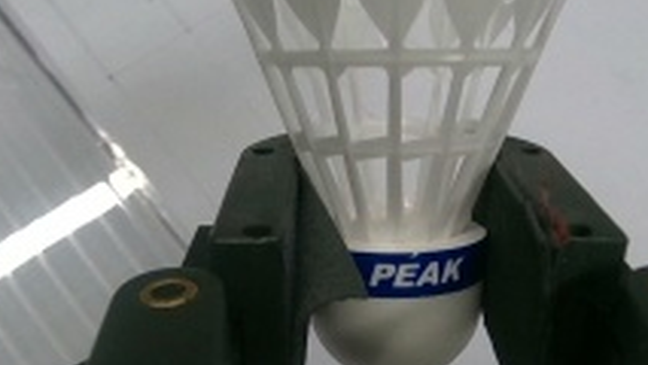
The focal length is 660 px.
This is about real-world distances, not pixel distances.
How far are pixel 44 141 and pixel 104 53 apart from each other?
34 millimetres

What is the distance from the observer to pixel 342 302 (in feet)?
0.324

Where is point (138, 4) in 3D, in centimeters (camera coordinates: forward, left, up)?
(22.3, 6.0, 5.8)

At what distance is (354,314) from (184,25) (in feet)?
0.496

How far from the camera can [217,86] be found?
21.6cm

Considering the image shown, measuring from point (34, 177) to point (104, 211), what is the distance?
0.023m

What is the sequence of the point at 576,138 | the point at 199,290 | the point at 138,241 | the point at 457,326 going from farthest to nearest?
1. the point at 576,138
2. the point at 138,241
3. the point at 457,326
4. the point at 199,290

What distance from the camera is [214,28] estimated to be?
0.730 feet

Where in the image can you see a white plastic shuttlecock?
(397,95)

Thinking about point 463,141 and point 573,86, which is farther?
point 573,86

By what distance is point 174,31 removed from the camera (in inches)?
8.70

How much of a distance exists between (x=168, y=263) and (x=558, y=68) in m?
0.146

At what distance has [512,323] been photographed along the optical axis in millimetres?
90

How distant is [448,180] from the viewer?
9.0 cm

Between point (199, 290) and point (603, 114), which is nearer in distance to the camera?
point (199, 290)

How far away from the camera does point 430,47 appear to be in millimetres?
77

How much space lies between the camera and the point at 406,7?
7.4 centimetres

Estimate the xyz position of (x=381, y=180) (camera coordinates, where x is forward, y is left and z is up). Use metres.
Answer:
(0.088, -0.008, 0.000)
